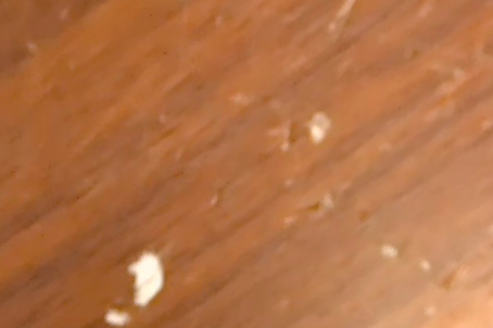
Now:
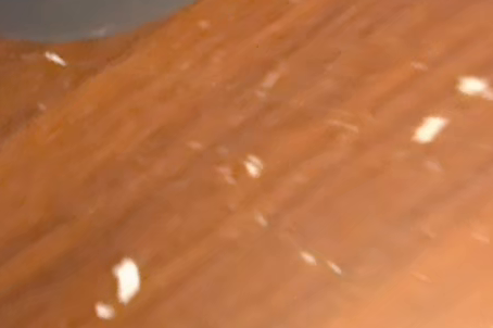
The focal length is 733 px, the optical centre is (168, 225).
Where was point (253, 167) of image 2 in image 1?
[318, 129]
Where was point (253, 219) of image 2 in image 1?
[316, 200]
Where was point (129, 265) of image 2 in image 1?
[150, 260]
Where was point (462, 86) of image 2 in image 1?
out of view
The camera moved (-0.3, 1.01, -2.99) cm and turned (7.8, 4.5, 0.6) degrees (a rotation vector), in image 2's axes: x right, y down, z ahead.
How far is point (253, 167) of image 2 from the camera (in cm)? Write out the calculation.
Match in image 1: (318, 129)
Lens distortion: small, but non-square pixels can throw off triangulation
Estimated depth ≈ 12.0 cm
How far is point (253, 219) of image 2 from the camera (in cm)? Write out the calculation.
Match in image 1: (316, 200)
Lens distortion: small
Without the rotation = (316, 200) rotated by (-7.8, -4.5, -0.6) degrees = (258, 299)
Parallax in y = 299 - 219 = 80 px
Pixels from centre = 299 - 225 = 74 px
Depth = (focal length · move down - pixels from centre · move ahead) / parallax = (733 · 1.01 - 74 · (-2.99)) / 80 = (740.33 - (-221.26)) / 80 = 961.59 / 80 = 12.0 cm
